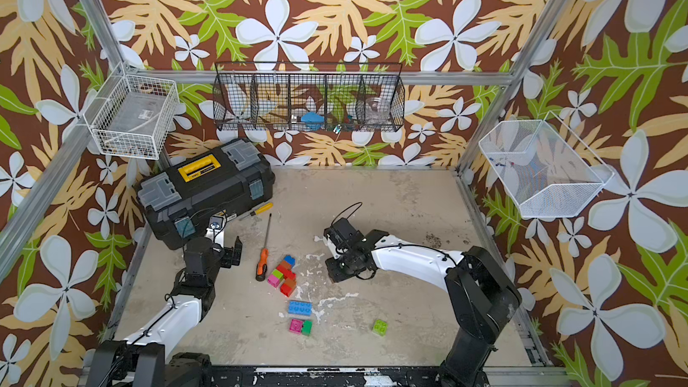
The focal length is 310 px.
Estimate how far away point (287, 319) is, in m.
0.861
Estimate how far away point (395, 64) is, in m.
0.928
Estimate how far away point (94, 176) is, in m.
0.841
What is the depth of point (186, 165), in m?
0.993
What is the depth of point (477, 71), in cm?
94.8
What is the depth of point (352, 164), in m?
1.262
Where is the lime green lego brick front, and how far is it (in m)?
(380, 327), 0.837 m
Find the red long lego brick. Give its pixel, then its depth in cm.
(287, 273), 92.3 cm
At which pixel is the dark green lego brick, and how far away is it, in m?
(306, 327), 0.828 m
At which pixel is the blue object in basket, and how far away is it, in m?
(313, 120), 0.962 m
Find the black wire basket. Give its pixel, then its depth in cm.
(310, 97), 102.1 cm
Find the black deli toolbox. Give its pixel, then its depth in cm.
(188, 198), 90.3 cm
